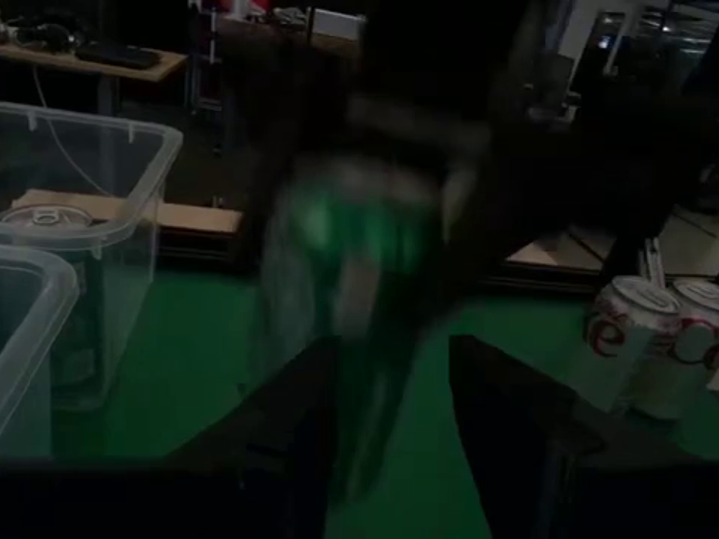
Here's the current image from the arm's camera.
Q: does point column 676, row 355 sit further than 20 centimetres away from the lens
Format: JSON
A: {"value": true}
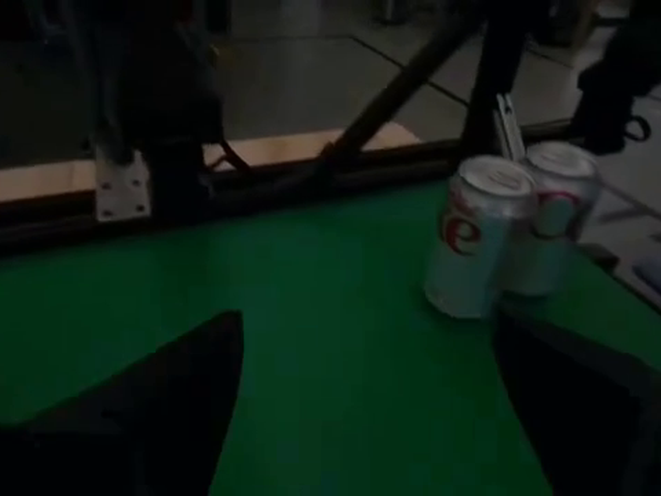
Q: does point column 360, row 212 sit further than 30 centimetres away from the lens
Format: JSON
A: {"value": true}
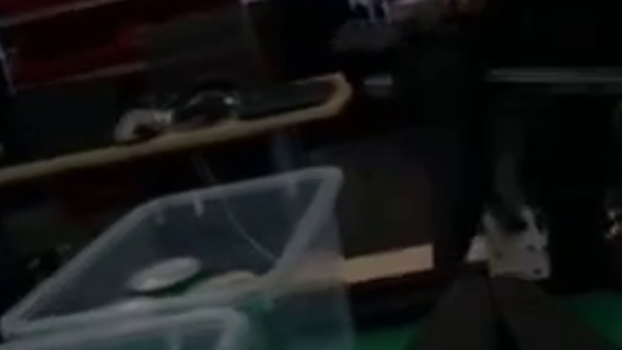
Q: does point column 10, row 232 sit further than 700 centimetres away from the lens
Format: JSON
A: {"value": false}
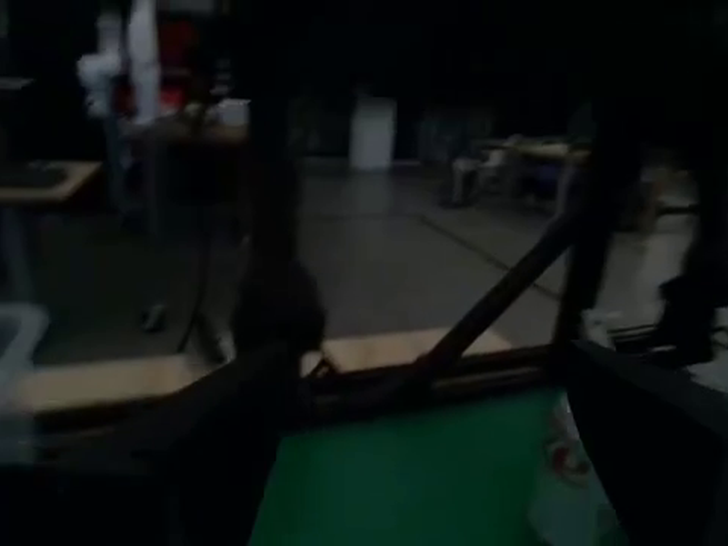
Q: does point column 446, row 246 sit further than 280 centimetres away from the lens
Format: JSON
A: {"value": true}
